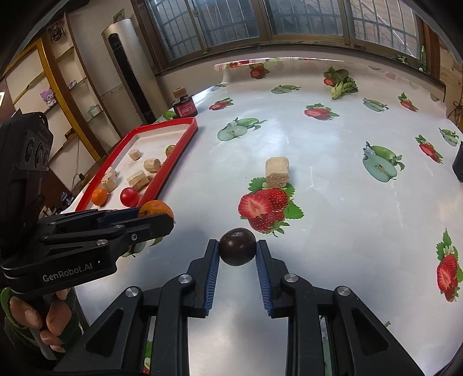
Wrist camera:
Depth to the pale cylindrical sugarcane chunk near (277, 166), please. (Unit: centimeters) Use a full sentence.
The depth at the pale cylindrical sugarcane chunk near (277, 166) is 19.9 cm.
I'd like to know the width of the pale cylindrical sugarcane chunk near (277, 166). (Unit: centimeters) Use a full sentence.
The breadth of the pale cylindrical sugarcane chunk near (277, 166) is about 2.6 cm.
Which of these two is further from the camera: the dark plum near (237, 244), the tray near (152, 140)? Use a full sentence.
Of the dark plum near (237, 244) and the tray near (152, 140), the camera is farther from the tray.
